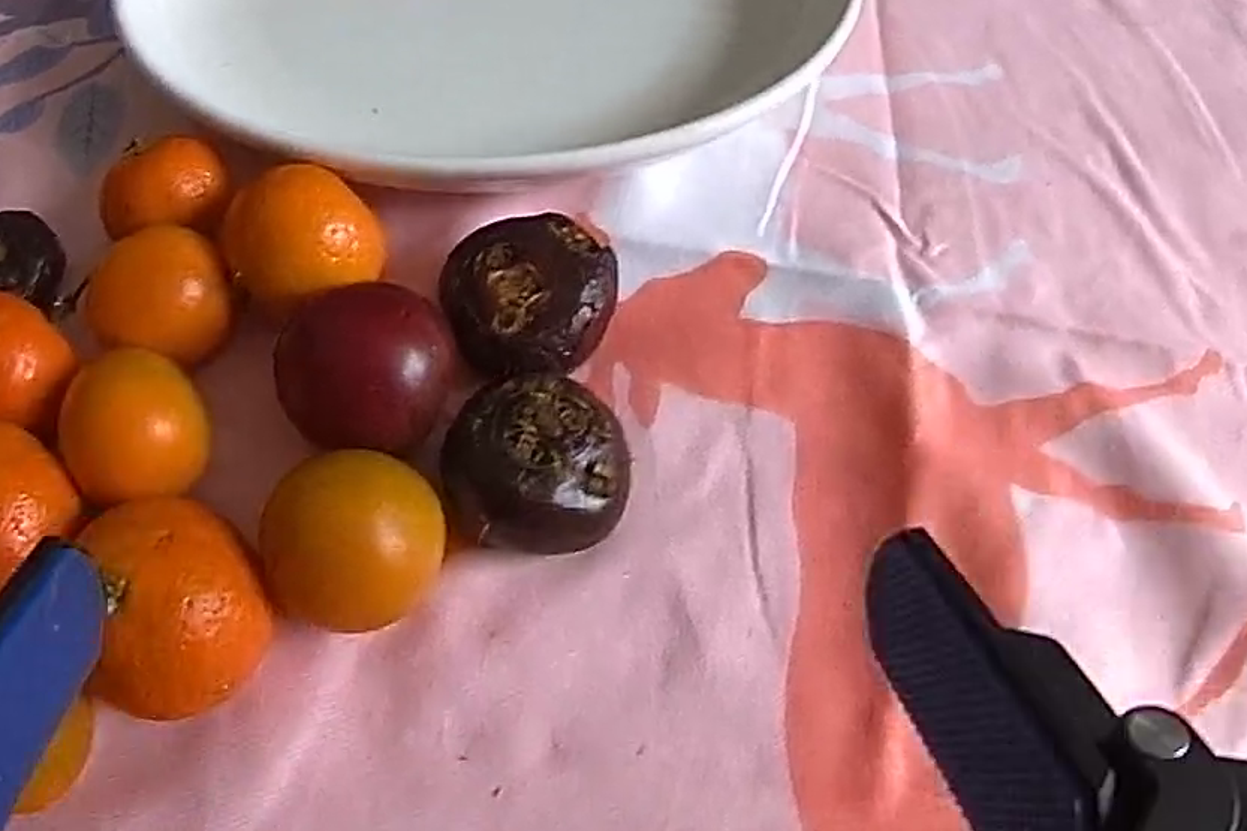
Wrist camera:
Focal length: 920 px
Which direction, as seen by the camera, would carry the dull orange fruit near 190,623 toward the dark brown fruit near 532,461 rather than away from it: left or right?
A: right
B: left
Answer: A
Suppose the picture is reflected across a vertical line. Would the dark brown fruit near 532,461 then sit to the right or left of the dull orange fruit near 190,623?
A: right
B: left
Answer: B
